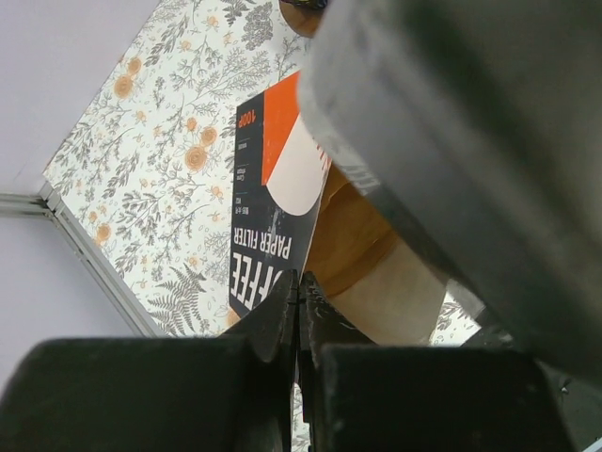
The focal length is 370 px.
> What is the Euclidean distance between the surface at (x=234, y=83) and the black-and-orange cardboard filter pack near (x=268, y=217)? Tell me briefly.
The distance is about 17.3 inches.
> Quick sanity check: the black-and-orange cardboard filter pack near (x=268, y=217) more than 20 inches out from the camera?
no
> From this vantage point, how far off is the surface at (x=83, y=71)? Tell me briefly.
23.8 inches, roughly.
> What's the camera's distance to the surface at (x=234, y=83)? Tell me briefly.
The surface at (x=234, y=83) sits about 22.2 inches away.
